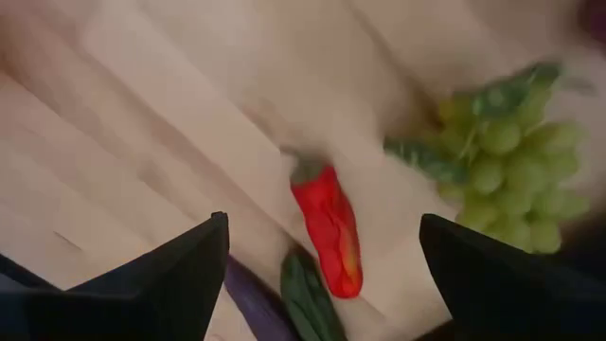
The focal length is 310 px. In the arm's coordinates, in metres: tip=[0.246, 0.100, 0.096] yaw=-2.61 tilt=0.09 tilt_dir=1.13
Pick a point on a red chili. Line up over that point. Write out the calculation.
Red chili: pixel (326, 227)
Spot straight below the gripper: (328, 135)
Error right in the image ≈ 0.001 m
Error up in the image ≈ -0.056 m
Image right, in the arm's axes = (cos(yaw), sin(yaw)) = (cos(-2.61), sin(-2.61)) = (-0.862, -0.507)
Image up, in the arm's axes = (-sin(yaw), cos(yaw)) = (0.507, -0.862)
Move = error right × image right + error up × image up = 0.001 × (-0.862, -0.507) + (-0.056) × (0.507, -0.862) = (-0.029, 0.048) m
New position = tip + move = (0.246, 0.100) + (-0.029, 0.048) = (0.217, 0.148) m
Length of the move = √((-0.029)² + 0.048²) = 0.056 m
Lined up before the move (within 0.02 m)? 0.056 ≥ 0.02, so no
